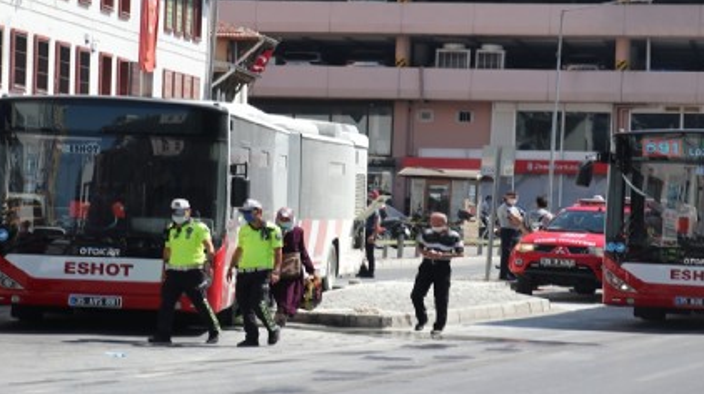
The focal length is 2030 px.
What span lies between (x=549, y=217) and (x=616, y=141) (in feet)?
46.1

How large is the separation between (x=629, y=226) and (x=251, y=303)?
6.97 meters

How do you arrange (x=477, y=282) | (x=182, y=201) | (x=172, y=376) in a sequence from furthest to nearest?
(x=477, y=282) → (x=182, y=201) → (x=172, y=376)

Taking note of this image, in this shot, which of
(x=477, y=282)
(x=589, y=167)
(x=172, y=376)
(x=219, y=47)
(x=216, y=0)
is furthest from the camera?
(x=219, y=47)

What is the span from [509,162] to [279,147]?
14.6m

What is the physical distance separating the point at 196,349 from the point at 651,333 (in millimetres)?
7929

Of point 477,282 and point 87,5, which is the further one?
point 87,5

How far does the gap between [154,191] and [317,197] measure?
28.2 ft

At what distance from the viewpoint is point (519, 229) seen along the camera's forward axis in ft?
136

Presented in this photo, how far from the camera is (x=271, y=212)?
89.8 ft

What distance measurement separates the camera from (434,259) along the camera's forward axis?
25.7 m

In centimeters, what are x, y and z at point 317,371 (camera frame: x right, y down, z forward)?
(-32, 164, 1906)

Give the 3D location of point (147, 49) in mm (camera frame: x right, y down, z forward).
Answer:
(-6545, -4730, 64800)

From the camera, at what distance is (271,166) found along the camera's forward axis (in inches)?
1081

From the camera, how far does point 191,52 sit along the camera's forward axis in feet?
232

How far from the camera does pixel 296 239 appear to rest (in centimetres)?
2485

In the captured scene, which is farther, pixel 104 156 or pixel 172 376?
pixel 104 156

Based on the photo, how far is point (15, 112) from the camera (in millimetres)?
23976

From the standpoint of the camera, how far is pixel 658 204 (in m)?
27.8

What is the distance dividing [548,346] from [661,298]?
4.28 m

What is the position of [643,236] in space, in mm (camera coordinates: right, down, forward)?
(3982, 536, 27834)

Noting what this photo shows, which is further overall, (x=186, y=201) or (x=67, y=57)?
(x=67, y=57)

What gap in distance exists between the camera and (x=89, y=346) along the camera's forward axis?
21817 mm
